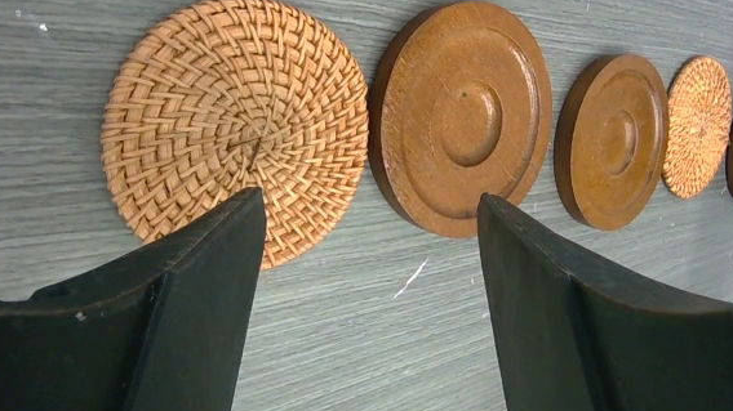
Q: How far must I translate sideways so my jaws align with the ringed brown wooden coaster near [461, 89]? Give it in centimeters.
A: 4.0 cm to the right
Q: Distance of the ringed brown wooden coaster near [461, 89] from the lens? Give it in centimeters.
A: 22.8 cm
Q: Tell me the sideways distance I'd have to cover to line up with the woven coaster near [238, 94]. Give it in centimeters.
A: 4.5 cm to the left
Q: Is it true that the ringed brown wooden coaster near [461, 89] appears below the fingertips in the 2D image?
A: no
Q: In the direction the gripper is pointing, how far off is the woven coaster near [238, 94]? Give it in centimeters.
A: 4.1 cm
